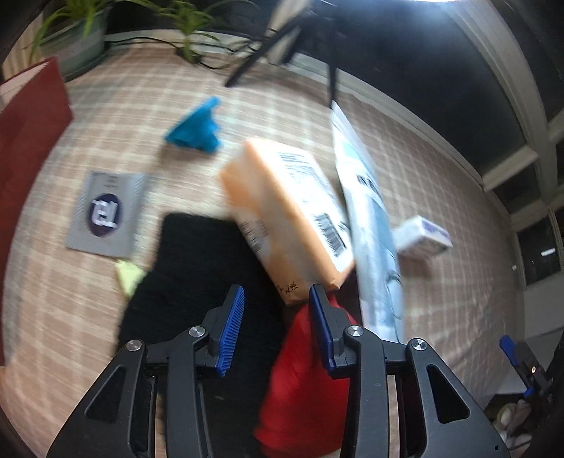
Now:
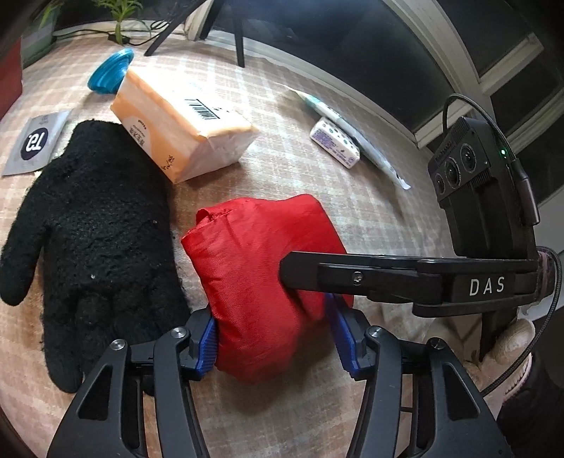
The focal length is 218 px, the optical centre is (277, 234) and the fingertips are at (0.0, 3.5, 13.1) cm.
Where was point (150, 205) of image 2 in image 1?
[266, 334]
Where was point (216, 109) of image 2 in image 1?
[341, 227]
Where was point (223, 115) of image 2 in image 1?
[347, 239]
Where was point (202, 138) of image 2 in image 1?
[333, 285]
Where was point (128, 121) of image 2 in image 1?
[238, 211]
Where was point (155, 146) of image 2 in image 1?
[276, 261]
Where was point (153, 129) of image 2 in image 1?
[275, 240]
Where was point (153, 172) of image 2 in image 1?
[267, 291]
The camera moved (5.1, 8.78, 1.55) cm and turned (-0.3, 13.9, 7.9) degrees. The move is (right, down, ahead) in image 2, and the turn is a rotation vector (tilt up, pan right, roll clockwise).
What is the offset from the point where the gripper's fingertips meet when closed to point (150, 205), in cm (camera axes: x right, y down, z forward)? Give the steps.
In image 1: (266, 334)
Lens distortion: too large to triangulate
Depth by eye ≈ 12.5 cm
Right of the camera ≈ -8.4 cm
Down from the camera ≈ -1.9 cm
From the fingertips = (right, down, depth) - fingertips = (-8.4, -1.9, 12.5) - (0.0, 3.5, 13.1) = (-8.4, -5.4, -0.6) cm
Between the fingers? no
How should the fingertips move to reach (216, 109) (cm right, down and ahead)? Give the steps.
In image 1: (341, 227)
Lens distortion: too large to triangulate
Depth by eye ≈ 14.0 cm
Right of the camera ≈ -4.6 cm
Down from the camera ≈ -9.4 cm
From the fingertips = (right, down, depth) - fingertips = (-4.6, -9.4, 14.0) - (0.0, 3.5, 13.1) = (-4.6, -12.9, 0.9) cm
Between the fingers? no
